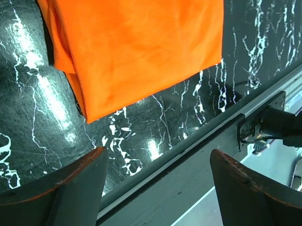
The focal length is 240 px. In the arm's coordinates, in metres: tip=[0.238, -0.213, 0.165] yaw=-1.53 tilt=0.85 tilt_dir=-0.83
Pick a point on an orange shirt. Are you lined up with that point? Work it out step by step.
Orange shirt: pixel (137, 34)
Where the gripper would land, going straight down: (67, 100)
Gap right in the picture ~ 0.074 m
Gap up in the picture ~ 0.068 m
Picture right, in the arm's axes = (cos(yaw), sin(yaw)) = (cos(-1.53), sin(-1.53)) = (0.041, -0.999)
Picture up, in the arm's axes = (-sin(yaw), cos(yaw)) = (0.999, 0.041)
Move = gap right * picture right + gap up * picture up = 0.074 * (0.041, -0.999) + 0.068 * (0.999, 0.041) = (0.071, -0.071) m
Target = tip + move = (0.238, -0.213) + (0.071, -0.071) = (0.309, -0.284) m
Length of the move = sqrt(0.071**2 + (-0.071)**2) = 0.100 m
Lined up (within 0.02 m)? 0.100 >= 0.02, so no
